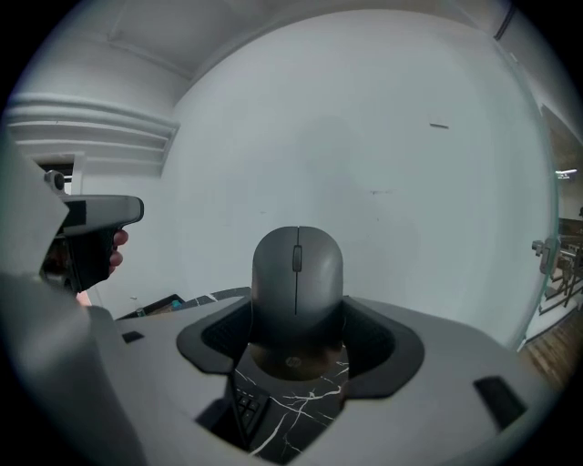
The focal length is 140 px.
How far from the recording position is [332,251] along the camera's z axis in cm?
9.9

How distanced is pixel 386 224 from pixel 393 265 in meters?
0.162

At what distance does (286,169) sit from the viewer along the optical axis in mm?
567

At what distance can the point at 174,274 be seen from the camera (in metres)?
1.301

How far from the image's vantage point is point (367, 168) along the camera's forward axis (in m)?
0.443

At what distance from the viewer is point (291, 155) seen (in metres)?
0.548

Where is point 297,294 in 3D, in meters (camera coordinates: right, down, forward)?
(0.003, 0.040, 0.084)

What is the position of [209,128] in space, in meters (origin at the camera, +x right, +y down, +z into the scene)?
(-0.581, -0.713, 0.733)

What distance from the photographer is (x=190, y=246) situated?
99.1cm

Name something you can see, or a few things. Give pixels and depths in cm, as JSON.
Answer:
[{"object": "grey mouse", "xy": [298, 274], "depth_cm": 8.9}]

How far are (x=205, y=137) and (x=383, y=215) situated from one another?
3.791 ft

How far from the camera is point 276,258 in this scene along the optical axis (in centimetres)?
9.5

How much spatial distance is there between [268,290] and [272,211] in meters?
0.560

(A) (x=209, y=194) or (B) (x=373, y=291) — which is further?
(A) (x=209, y=194)

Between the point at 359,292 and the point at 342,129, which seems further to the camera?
the point at 359,292

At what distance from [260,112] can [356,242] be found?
782mm

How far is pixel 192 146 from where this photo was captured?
82.7 cm

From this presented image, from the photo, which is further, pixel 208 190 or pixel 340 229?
pixel 208 190
